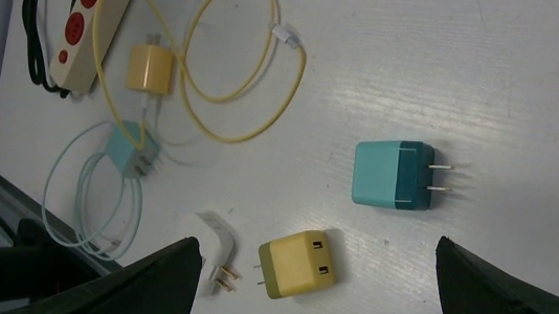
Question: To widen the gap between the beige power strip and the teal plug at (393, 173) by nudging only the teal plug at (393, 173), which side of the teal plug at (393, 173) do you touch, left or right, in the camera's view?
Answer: left

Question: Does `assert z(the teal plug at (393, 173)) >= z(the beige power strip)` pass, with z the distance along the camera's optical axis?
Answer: no

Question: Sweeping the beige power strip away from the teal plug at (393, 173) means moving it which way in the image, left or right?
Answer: left

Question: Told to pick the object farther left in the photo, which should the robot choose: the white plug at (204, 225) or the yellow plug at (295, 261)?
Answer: the white plug

